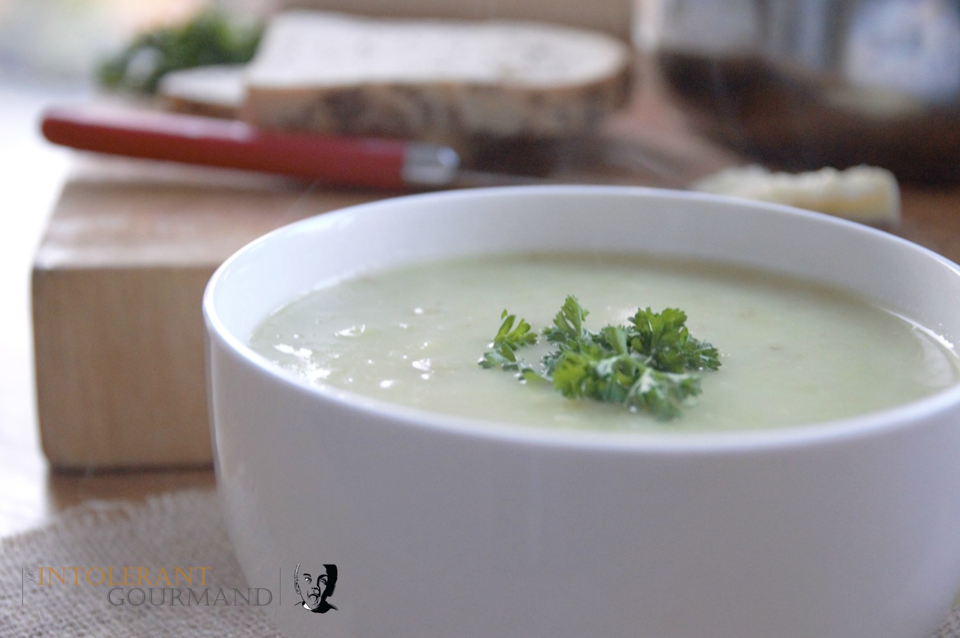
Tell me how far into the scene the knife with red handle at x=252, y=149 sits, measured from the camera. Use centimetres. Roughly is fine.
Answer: 45 centimetres
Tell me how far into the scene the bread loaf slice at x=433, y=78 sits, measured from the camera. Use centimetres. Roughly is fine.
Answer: 48 centimetres
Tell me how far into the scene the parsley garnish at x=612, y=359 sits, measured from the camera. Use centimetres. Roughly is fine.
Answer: 29 centimetres
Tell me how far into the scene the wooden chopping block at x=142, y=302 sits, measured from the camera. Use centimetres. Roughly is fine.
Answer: 39 centimetres
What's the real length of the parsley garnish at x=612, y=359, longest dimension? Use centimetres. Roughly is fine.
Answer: 4 centimetres
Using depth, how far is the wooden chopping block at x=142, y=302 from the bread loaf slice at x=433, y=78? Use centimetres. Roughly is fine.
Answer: 13 centimetres
